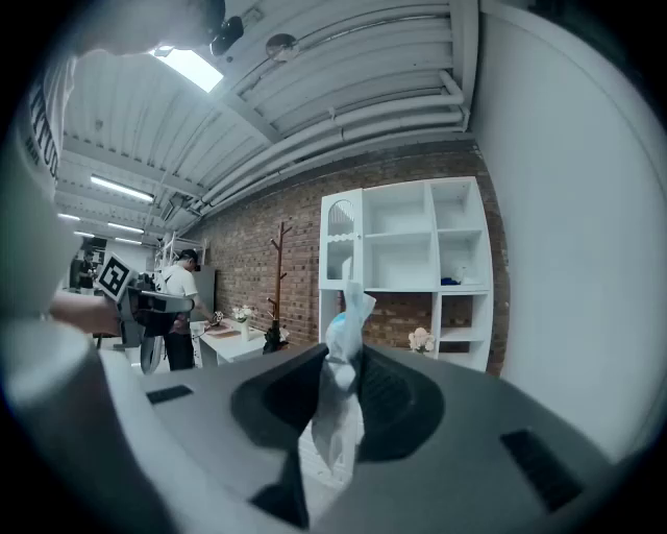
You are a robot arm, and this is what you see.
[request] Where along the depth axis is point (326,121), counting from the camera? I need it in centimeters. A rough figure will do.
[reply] 101 centimeters
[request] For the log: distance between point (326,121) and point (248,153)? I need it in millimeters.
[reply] 1348 millimeters
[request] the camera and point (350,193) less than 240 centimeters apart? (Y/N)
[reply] Y
